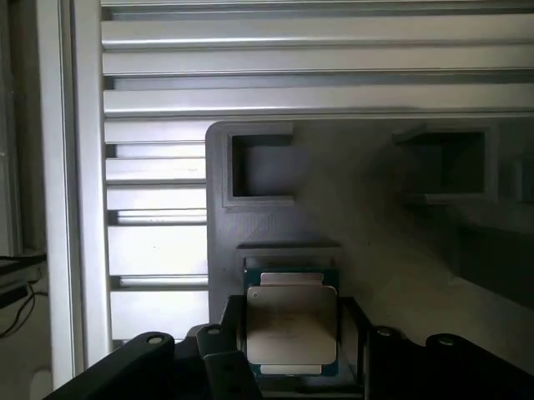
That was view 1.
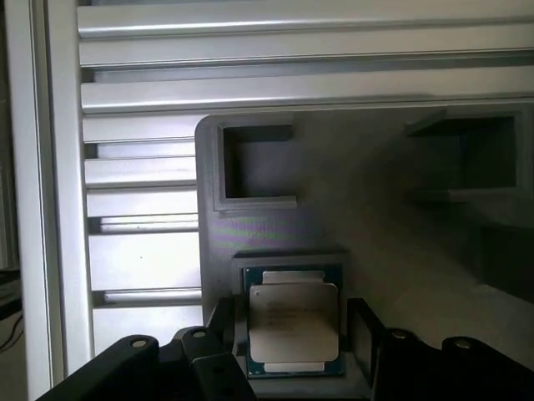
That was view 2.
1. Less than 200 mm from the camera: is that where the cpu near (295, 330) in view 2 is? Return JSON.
{"value": true}
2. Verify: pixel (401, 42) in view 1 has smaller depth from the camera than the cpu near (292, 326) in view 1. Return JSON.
{"value": false}
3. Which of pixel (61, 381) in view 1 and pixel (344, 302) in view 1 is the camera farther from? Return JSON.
{"value": "pixel (61, 381) in view 1"}
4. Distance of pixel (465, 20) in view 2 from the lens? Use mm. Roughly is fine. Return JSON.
{"value_mm": 168}
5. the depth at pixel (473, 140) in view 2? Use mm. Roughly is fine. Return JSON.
{"value_mm": 152}
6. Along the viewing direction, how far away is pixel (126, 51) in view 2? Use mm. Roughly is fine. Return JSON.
{"value_mm": 170}
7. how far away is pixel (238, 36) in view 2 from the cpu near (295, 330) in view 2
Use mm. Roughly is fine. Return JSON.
{"value_mm": 149}
